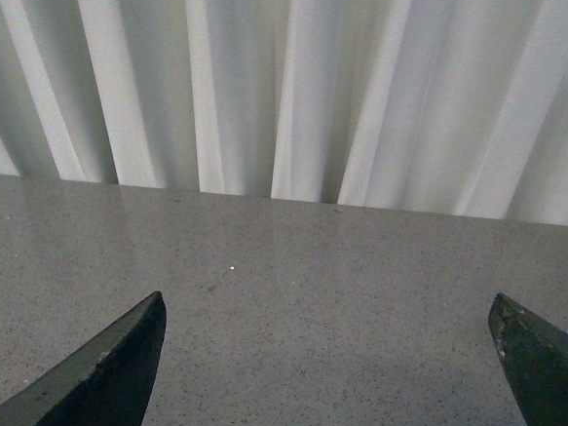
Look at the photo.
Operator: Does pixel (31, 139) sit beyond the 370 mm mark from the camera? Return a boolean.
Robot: true
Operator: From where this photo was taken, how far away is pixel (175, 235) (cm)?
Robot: 59.9 cm
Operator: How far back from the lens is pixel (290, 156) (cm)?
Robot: 63.1 cm
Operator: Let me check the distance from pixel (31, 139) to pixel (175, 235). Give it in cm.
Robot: 39.5 cm
